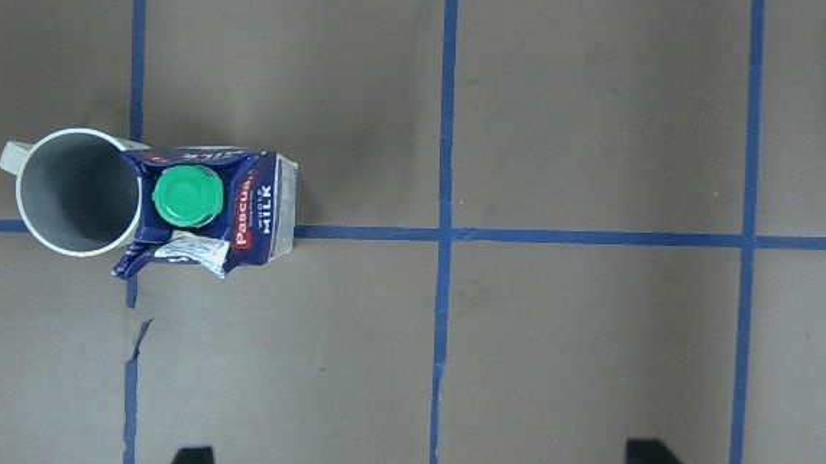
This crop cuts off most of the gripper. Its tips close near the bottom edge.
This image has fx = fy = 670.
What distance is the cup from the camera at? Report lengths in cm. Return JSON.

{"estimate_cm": 51.1}

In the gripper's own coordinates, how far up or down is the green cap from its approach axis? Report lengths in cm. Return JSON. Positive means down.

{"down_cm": -4.9}

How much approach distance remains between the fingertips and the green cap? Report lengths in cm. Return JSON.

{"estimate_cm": 17.8}

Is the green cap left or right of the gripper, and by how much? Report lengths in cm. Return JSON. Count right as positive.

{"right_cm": -10.1}

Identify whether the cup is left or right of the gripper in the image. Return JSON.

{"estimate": "left"}

